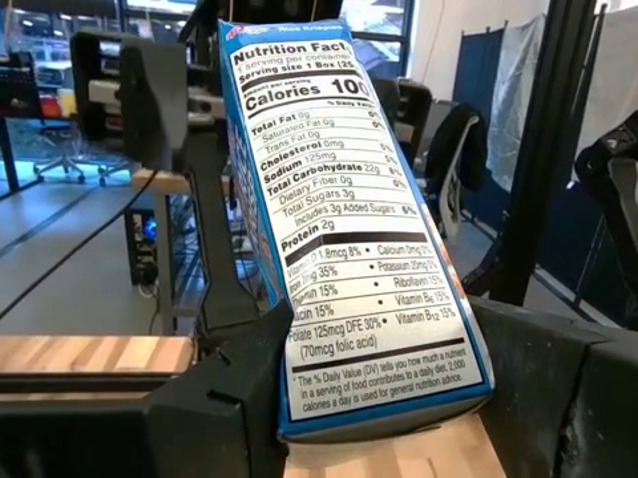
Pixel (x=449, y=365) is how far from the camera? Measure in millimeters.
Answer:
Approximately 83 mm
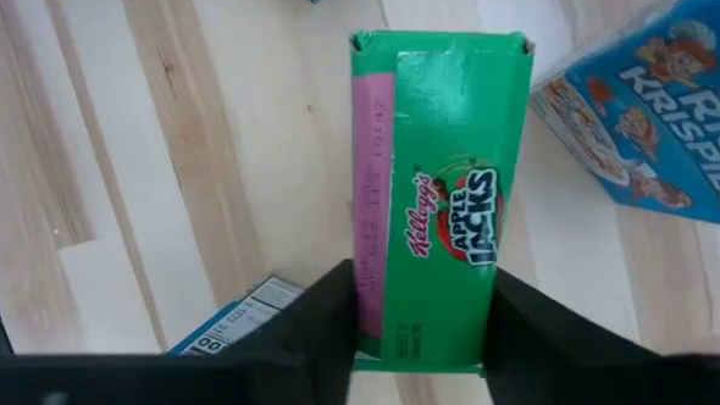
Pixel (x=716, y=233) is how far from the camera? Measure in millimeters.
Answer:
Approximately 188 mm
